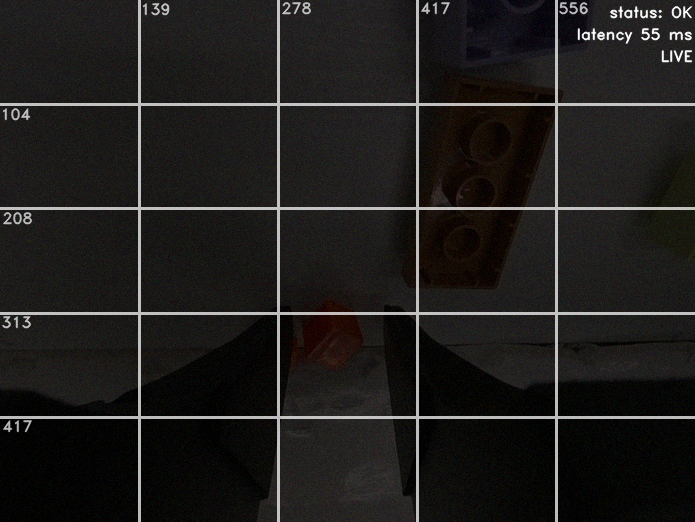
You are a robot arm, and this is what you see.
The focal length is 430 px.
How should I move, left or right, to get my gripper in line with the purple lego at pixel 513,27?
right
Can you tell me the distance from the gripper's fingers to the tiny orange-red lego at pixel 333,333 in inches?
0.4
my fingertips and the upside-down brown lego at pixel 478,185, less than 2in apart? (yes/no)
no
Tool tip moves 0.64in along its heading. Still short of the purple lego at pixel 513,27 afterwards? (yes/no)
yes
